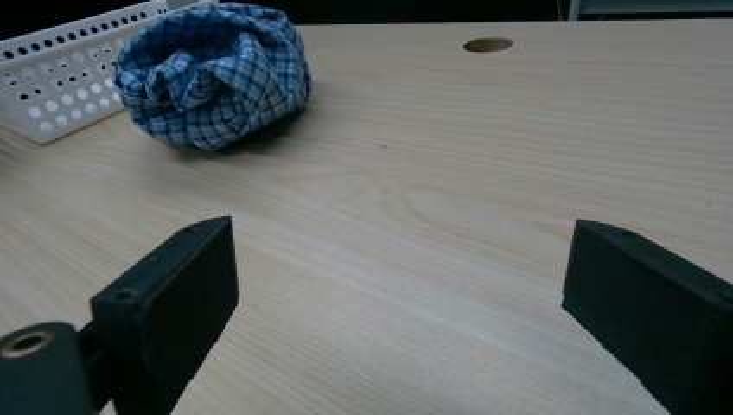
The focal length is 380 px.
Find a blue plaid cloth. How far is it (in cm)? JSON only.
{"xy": [211, 73], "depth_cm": 23.1}
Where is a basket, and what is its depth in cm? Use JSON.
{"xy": [59, 95], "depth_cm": 34.8}
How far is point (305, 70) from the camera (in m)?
0.29
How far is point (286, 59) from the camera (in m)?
0.26
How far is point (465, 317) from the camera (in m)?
0.14
